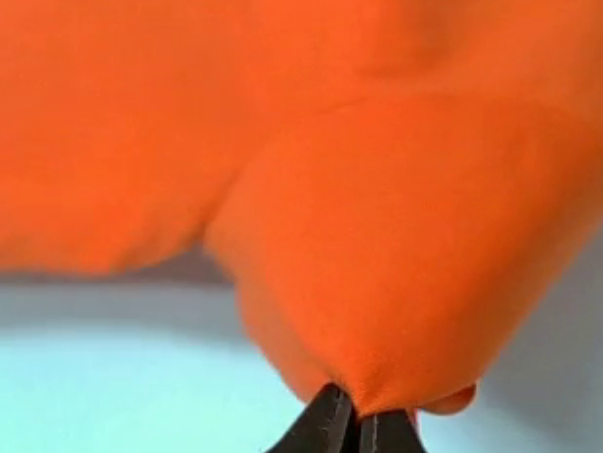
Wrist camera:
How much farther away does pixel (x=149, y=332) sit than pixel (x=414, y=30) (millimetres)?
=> 186 millimetres
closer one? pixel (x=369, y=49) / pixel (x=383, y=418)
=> pixel (x=383, y=418)
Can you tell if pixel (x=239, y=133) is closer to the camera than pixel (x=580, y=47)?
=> no
